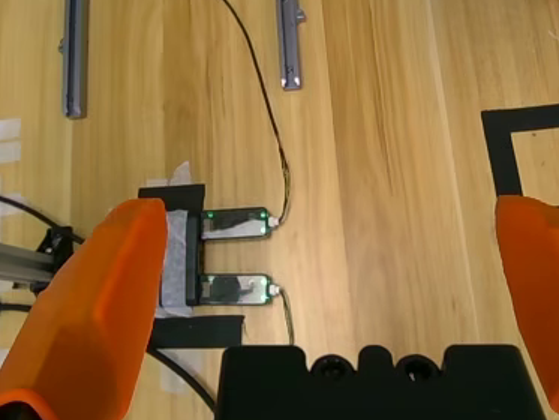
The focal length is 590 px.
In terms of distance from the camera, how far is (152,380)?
17.91 inches

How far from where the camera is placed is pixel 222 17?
0.51 meters

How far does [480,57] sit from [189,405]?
0.35 m

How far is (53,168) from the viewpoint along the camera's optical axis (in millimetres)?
505

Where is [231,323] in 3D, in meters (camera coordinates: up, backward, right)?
(-0.086, -0.454, -0.036)

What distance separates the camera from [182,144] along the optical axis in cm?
49.1

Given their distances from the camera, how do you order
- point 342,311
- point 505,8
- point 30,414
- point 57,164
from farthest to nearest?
point 57,164 → point 505,8 → point 342,311 → point 30,414

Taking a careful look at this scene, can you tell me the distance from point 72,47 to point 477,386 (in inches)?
19.90

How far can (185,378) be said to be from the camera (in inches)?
17.52

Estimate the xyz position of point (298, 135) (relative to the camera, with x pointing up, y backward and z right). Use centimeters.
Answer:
(6.1, -47.7, 1.6)

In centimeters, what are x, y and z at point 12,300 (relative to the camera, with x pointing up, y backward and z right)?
(-7.2, -48.2, -21.3)

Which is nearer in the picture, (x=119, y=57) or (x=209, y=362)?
(x=209, y=362)

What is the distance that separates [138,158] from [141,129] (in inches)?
0.98

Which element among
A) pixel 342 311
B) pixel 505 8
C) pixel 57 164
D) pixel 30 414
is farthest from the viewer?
pixel 57 164

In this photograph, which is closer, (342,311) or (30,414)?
(30,414)

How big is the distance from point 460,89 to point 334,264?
174mm

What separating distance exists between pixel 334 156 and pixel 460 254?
0.404 feet

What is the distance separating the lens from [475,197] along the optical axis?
0.44 metres

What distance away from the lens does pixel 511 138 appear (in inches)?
17.68

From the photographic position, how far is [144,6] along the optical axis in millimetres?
524

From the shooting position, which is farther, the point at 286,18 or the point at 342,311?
the point at 286,18

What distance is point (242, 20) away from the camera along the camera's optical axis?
50.7cm

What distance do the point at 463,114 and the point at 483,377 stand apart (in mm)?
412
